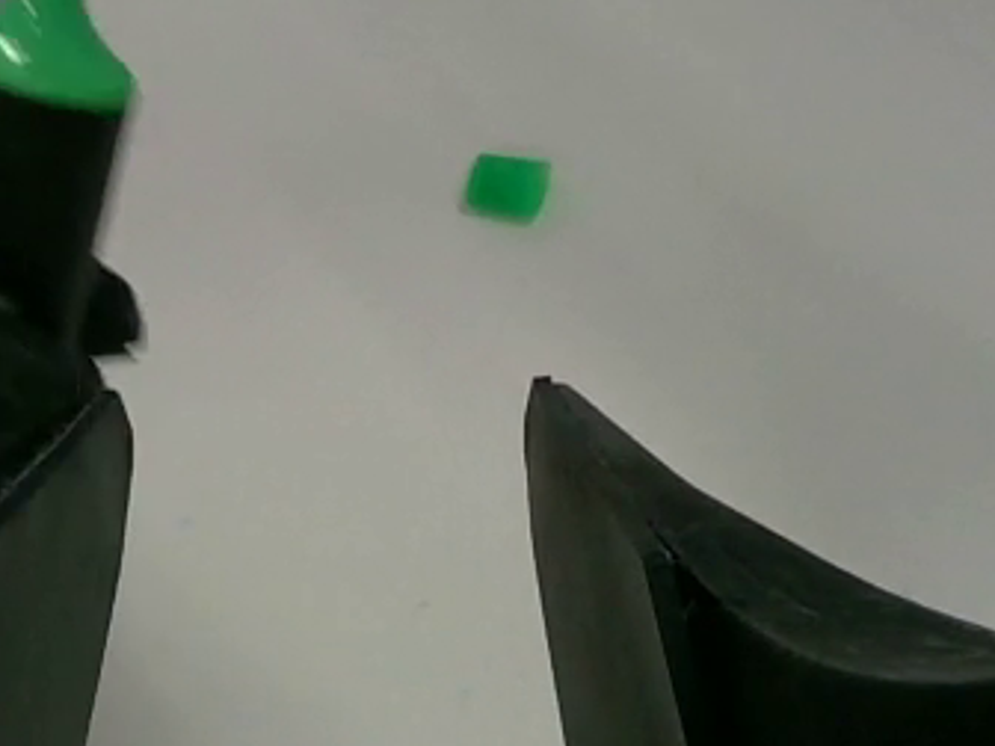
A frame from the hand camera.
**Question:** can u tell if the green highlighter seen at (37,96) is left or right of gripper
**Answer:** left

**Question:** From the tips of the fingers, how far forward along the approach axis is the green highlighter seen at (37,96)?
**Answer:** 3.3 centimetres

